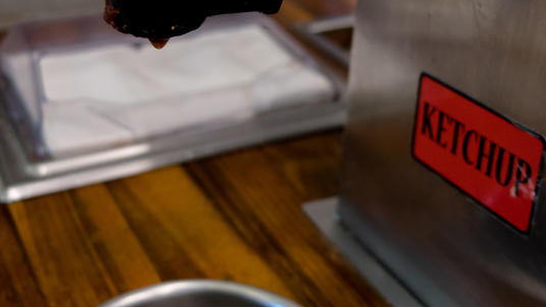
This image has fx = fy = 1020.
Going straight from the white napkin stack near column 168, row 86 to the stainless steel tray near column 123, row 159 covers 3.2 inches.
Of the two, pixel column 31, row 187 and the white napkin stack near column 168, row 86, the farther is the white napkin stack near column 168, row 86.
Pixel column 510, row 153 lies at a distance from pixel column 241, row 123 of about 9.9 inches.
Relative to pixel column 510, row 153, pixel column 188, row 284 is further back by 3.1 inches.
